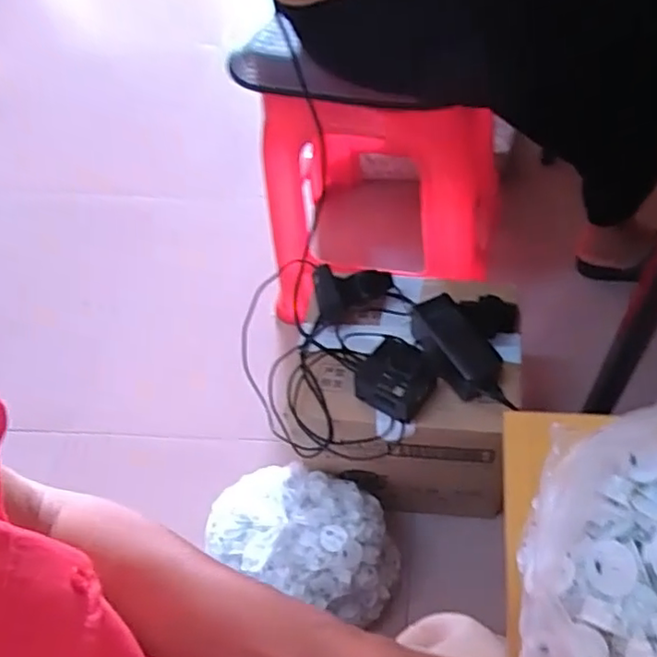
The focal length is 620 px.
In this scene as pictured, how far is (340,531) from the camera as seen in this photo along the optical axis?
76.0cm

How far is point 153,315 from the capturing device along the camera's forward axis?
160.7 centimetres

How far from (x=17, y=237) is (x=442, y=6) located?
1331mm

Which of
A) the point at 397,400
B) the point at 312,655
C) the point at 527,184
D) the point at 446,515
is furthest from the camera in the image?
the point at 527,184

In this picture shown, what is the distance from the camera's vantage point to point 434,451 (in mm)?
762

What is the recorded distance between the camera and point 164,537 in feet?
1.174

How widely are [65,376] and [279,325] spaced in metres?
0.739

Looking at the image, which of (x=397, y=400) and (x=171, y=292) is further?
(x=171, y=292)

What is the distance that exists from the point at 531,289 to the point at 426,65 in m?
0.650

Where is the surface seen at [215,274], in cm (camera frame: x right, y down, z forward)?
(-25.7, -12.2, 152.5)

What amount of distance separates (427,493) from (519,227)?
2.220 feet

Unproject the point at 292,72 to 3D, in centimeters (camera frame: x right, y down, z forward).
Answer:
(-3.9, -32.4, 83.1)

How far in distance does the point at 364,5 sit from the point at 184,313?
3.144ft

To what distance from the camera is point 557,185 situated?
1.157m

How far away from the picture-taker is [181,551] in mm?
344

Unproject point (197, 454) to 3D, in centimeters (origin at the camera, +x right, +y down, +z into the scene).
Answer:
(-22.2, 22.5, 110.4)

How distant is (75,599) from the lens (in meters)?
0.263

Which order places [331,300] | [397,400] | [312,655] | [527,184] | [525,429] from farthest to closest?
[527,184], [331,300], [397,400], [525,429], [312,655]

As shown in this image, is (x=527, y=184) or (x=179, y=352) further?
(x=179, y=352)

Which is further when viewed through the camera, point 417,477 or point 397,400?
point 417,477

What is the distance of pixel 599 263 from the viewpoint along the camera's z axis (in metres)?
1.180

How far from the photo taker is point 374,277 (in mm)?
793

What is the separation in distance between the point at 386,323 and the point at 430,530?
0.359 m
